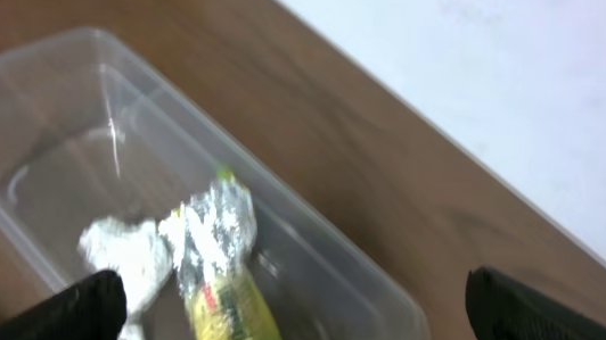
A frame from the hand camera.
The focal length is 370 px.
Question: How far off is point (242,218) from point (540,17) (centimeters)? No need to be exact.
Answer: roughly 34 centimetres

Question: distance from point (543,235) to point (246,259) (centimeters)? No need to be exact.
Answer: roughly 37 centimetres

Question: How far back from the lens is point (122,98) (centimeters)? No need to be exact.
Answer: roughly 32 centimetres

